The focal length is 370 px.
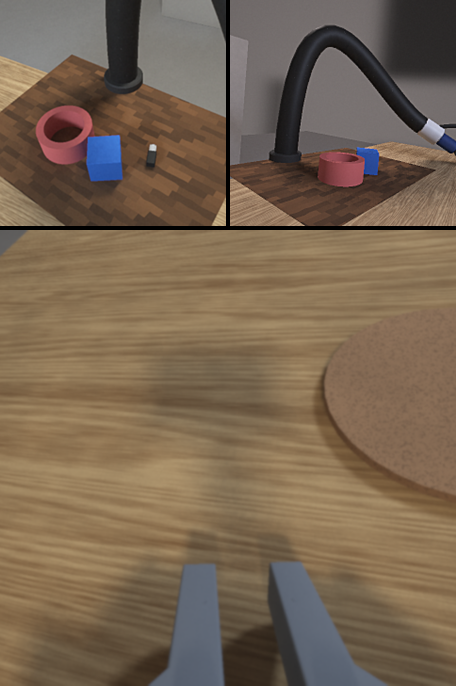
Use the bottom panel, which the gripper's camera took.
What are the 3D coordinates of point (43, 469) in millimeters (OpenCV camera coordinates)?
(-75, 4, 145)

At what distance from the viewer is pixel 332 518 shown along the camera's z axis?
0.12 m

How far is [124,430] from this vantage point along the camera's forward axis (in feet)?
0.50

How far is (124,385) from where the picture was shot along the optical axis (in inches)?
6.68

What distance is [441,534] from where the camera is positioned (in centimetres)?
11.1

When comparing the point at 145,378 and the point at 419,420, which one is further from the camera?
the point at 145,378

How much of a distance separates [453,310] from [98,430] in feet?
0.52

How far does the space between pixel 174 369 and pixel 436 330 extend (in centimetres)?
11.1

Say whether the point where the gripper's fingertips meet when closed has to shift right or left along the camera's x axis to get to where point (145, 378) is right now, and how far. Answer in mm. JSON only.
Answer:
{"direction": "left", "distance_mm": 42}

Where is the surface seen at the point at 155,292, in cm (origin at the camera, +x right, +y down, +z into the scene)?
(-4.4, -9.9, 21.8)

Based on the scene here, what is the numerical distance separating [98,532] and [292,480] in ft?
0.23

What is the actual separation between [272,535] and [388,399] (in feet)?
0.22

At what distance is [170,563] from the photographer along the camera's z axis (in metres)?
0.11

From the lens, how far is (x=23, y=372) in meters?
0.19

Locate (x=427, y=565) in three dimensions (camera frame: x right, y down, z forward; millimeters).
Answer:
(55, 30, 106)

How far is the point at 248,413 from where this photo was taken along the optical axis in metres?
0.15

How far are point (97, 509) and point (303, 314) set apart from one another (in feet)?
0.44

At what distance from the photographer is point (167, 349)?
0.18 metres

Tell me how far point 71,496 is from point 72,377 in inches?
2.85

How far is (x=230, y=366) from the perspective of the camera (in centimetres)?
16.8

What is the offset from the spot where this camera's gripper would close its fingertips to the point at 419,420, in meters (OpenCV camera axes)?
(0.061, -0.046, 0.034)

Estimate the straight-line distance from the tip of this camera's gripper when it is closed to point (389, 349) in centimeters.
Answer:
11.4
